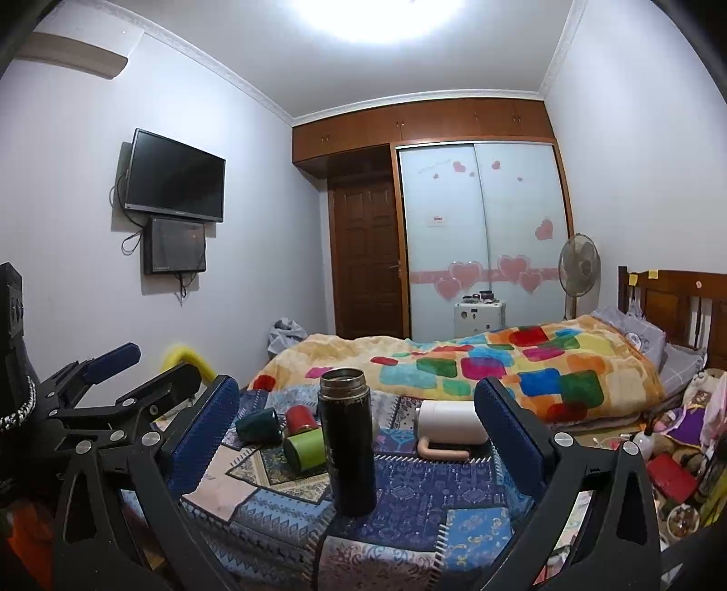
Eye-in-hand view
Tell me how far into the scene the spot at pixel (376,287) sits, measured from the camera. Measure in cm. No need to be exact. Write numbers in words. Three hundred seven centimetres.
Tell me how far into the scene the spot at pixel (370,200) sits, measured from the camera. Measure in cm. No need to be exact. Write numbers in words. Three hundred centimetres.
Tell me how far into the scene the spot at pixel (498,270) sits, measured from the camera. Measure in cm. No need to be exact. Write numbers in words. Two hundred ten centimetres.
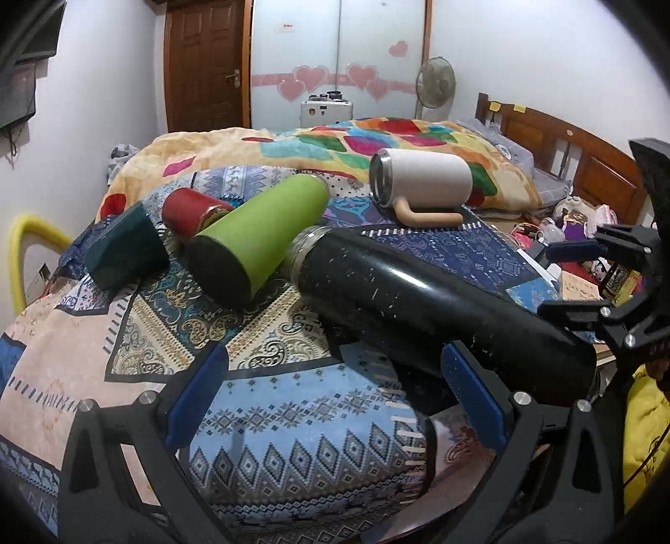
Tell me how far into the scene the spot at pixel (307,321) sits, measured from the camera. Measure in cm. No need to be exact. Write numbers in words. Nineteen centimetres.
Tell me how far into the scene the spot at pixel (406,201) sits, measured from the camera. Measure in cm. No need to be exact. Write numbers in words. Thirty-one centimetres.
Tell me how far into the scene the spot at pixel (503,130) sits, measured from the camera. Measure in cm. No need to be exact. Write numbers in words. One hundred sixteen centimetres.
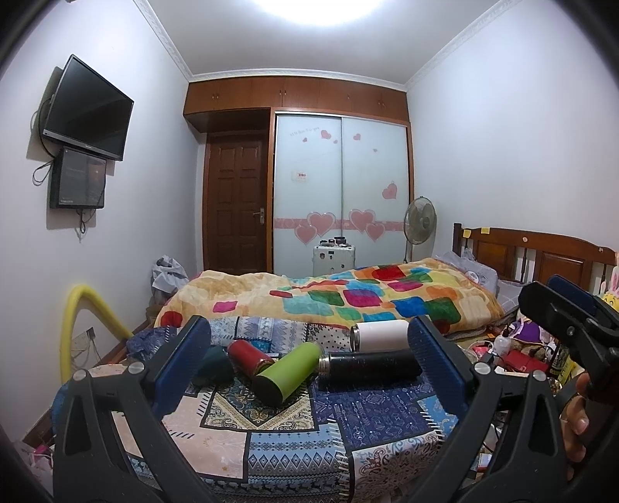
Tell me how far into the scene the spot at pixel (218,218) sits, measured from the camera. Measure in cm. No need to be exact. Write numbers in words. Two hundred eighty-five centimetres.
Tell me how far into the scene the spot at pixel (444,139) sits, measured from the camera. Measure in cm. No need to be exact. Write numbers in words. One hundred seventy-four centimetres.
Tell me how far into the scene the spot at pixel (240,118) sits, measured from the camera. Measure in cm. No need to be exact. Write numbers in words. Two hundred thirty-nine centimetres.
